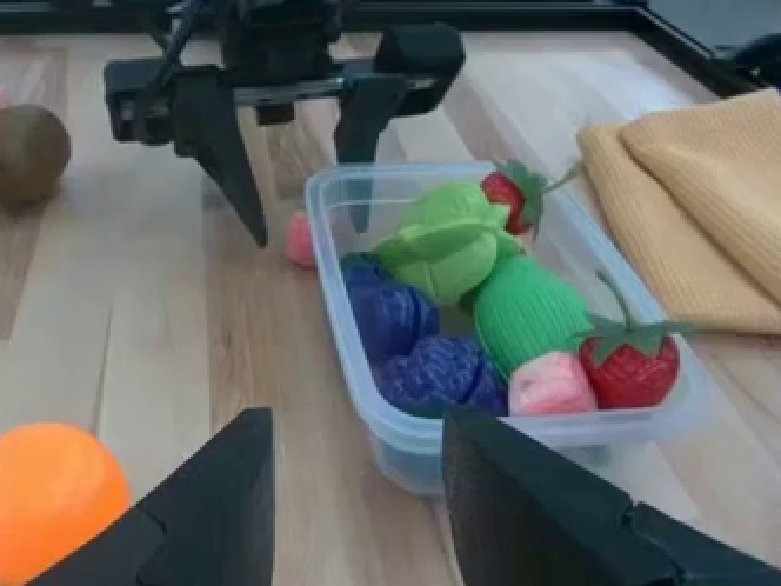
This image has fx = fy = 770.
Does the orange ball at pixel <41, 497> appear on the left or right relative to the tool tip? Easy: left.
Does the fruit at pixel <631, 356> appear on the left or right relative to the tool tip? Easy: right.
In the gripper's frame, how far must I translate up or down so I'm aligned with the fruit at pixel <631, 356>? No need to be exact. The gripper's vertical error to the fruit at pixel <631, 356>, expressed in its own frame, is 5 centimetres down.
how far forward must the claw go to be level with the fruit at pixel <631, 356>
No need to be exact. That'd be 13 centimetres.
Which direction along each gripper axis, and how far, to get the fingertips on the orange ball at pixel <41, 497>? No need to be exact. You'd move 8 centimetres left, 7 centimetres down and 9 centimetres forward.
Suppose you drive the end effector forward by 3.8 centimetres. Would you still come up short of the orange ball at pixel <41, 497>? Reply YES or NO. YES.
